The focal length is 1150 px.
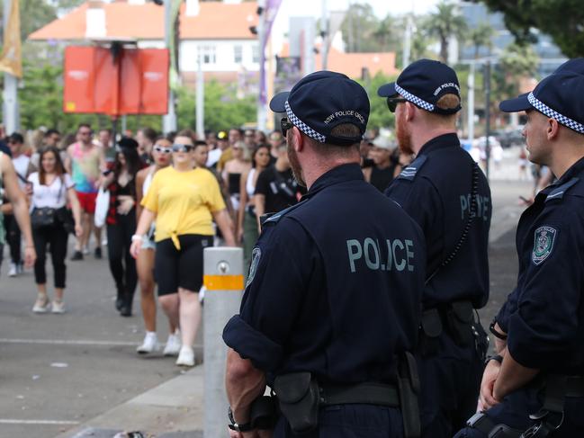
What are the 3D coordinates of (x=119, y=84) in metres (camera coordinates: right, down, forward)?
(-2.76, -2.16, 18.45)

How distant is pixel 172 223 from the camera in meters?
9.98

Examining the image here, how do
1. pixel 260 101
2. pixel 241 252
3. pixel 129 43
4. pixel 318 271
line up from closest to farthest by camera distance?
pixel 318 271 < pixel 241 252 < pixel 129 43 < pixel 260 101

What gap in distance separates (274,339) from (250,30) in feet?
75.3

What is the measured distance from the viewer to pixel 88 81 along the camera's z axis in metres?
18.4

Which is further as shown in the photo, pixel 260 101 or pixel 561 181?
pixel 260 101

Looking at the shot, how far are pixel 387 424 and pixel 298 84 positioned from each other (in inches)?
43.7

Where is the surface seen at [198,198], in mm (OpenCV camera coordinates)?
(-813, -180, 10016)

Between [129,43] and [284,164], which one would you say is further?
[129,43]

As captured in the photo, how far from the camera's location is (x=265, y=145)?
14.2 meters

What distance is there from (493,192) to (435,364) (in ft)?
121

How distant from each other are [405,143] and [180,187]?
5040mm

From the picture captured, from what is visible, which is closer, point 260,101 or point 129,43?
point 129,43

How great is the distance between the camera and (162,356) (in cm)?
1052

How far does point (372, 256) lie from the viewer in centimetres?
352

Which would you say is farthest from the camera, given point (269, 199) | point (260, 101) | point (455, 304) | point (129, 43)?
point (260, 101)

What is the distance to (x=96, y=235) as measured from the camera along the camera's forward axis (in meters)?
18.7

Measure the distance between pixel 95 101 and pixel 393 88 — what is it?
13902mm

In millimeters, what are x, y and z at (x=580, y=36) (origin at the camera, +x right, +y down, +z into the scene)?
(5154, -3259, 20578)

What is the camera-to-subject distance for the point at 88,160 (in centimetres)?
1789

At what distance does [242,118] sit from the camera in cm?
7888

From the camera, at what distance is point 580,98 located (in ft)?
12.5

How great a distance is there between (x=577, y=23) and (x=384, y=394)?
1873cm
